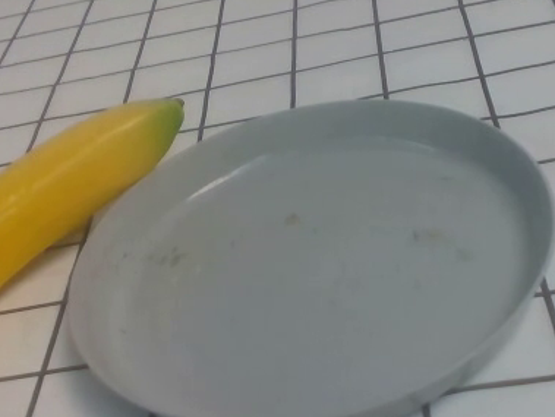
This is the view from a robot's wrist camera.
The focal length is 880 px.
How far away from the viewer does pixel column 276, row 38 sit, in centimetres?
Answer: 51.3 centimetres
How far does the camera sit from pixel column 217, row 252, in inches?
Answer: 14.3 inches
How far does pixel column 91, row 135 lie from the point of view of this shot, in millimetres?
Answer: 382 millimetres
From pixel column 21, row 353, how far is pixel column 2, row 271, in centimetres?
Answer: 3.8 centimetres
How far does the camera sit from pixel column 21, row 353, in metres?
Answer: 0.345 metres
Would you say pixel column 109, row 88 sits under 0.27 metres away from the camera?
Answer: no
